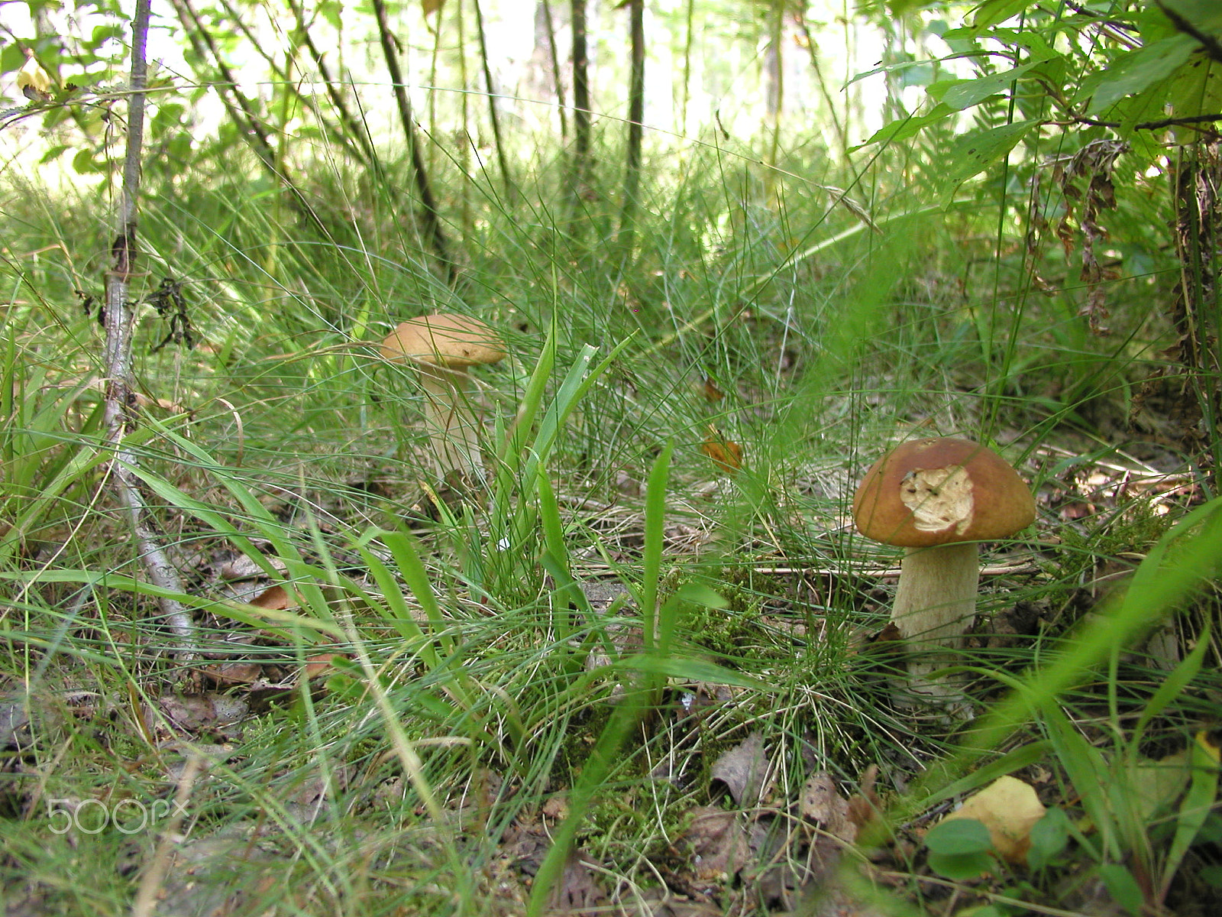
object width the second mushroom in grass at x=939, y=541 (mm): 81
width of the white mushroom stem at x=935, y=617 (mm): 42
physically larger of the white mushroom stem at x=935, y=617, the second mushroom in grass at x=939, y=541: second mushroom in grass
the second mushroom in grass at x=939, y=541 camera distance (mm): 448
